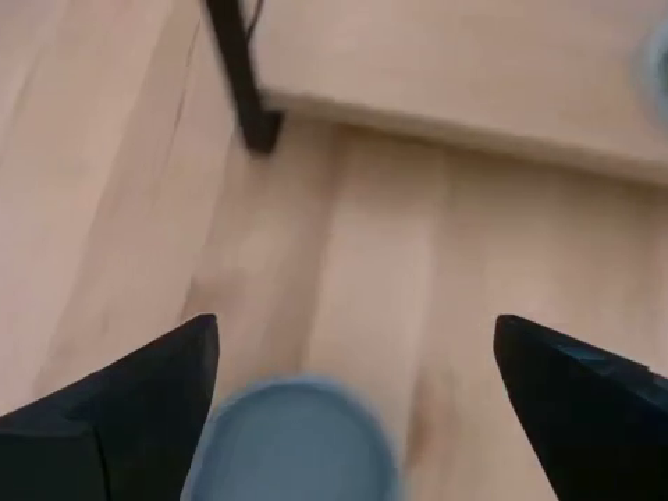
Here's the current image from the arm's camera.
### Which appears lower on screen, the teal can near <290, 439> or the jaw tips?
In the picture, the teal can near <290, 439> appears lower than the jaw tips.

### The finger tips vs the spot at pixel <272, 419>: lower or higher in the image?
In the image, the finger tips appear higher than the spot at pixel <272, 419>.

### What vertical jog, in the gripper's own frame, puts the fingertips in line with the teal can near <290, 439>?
It's 0.044 meters down in the gripper's frame.

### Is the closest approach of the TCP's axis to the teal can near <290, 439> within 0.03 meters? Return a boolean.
False

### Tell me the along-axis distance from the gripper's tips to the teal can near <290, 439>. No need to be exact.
1 centimeter.

